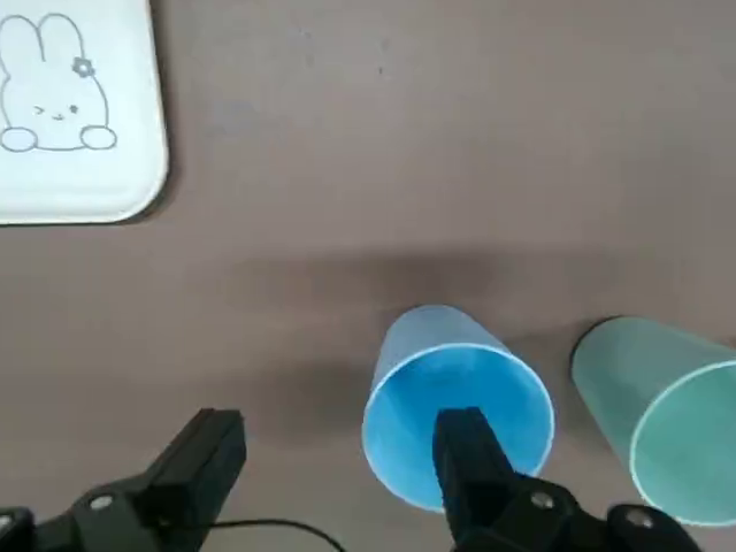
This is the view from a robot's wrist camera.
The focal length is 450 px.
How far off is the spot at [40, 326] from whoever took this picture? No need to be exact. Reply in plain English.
That's 251 millimeters.

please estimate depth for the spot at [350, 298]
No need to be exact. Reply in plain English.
Around 249 millimeters.

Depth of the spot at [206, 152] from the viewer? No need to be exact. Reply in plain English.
229 millimeters or so.

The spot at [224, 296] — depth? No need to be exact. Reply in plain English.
Depth: 248 millimeters.

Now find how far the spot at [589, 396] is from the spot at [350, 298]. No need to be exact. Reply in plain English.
That's roughly 137 millimeters.

